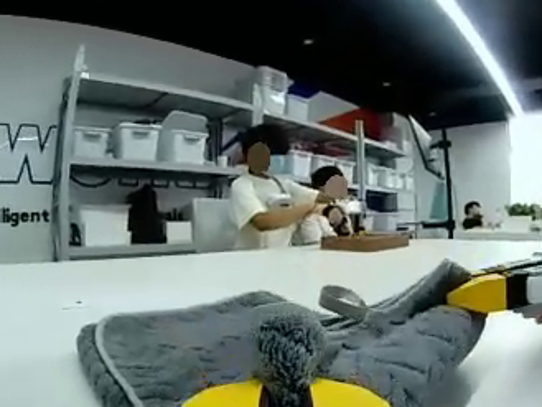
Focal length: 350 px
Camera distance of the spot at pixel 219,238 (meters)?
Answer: 2.0m
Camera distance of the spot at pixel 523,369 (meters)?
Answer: 0.2m
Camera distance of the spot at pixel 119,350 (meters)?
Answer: 0.2m
